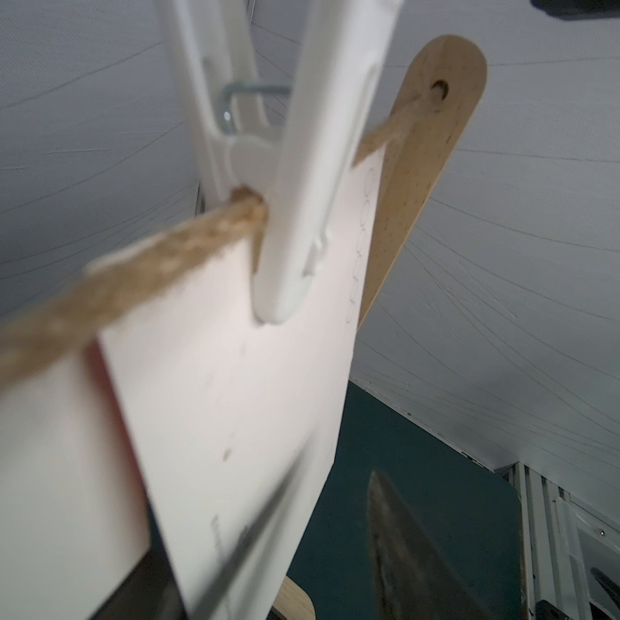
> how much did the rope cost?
can't tell from a photo
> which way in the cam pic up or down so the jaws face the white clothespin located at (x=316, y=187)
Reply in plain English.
To point straight at the white clothespin located at (x=316, y=187), the robot's hand shifts in its camera picture up.
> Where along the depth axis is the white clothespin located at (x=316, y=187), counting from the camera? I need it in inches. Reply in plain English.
Looking through the camera, the white clothespin located at (x=316, y=187) is about 2.1 inches away.
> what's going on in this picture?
a close-up, tilted view of white cards hanging on a twine line, with a clip on the line, a wooden post with a hole, and a dark green surface behind.
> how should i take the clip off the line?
squeeze the handle ends together, then lift it away
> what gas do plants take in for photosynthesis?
carbon dioxide
